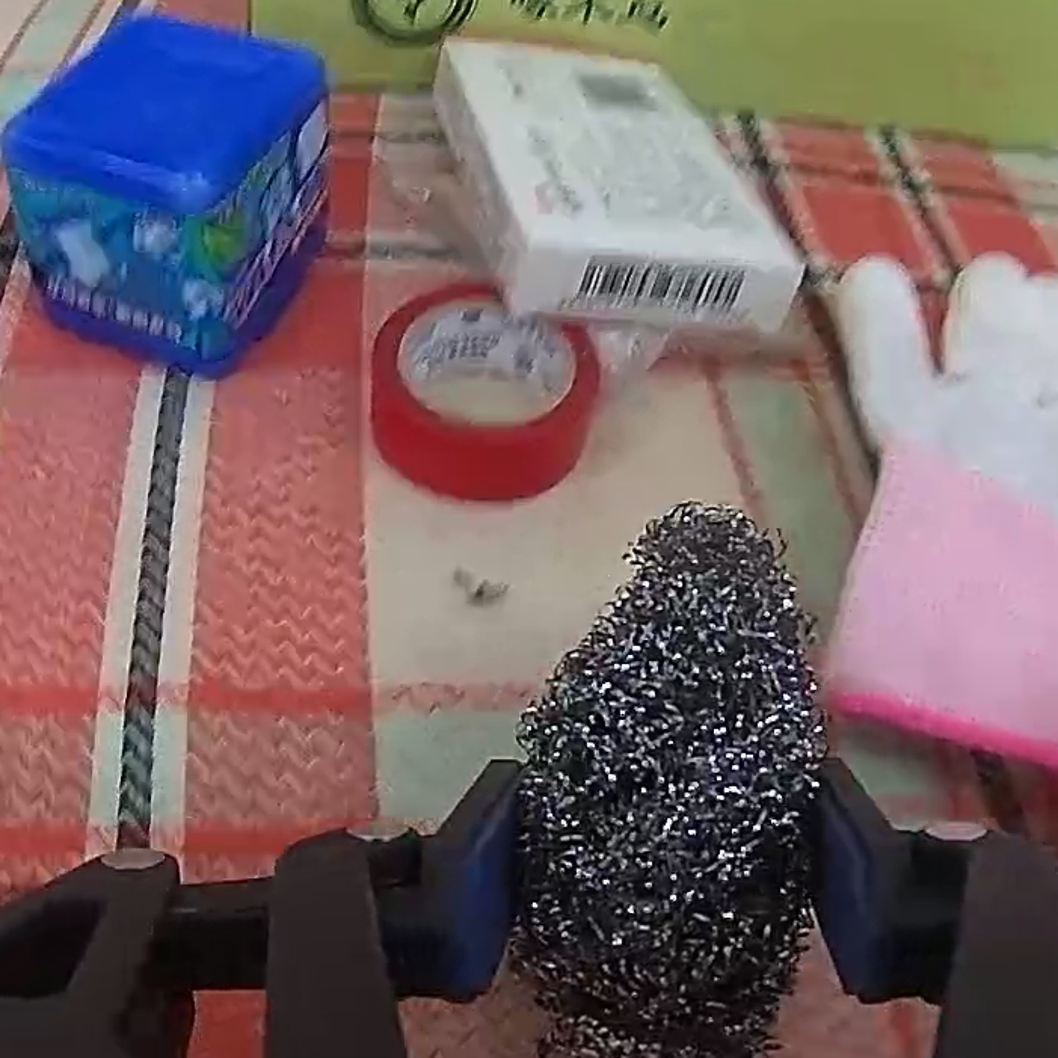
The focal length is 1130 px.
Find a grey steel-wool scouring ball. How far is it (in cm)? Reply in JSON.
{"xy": [678, 732], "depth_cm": 13.0}
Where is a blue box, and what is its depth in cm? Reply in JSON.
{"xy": [166, 168], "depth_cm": 18.8}
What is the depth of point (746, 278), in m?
0.24
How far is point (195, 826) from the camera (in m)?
0.17
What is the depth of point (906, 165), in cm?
34.3
